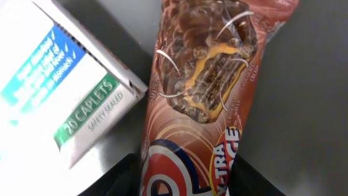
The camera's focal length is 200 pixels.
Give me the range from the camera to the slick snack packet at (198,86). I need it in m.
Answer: 0.067
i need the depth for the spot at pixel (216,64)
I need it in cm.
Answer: 6.6
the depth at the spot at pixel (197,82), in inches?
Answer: 2.6
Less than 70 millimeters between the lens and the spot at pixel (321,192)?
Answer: No
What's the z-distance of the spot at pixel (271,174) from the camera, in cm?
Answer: 10.2
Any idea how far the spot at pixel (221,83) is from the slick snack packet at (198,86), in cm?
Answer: 0.8
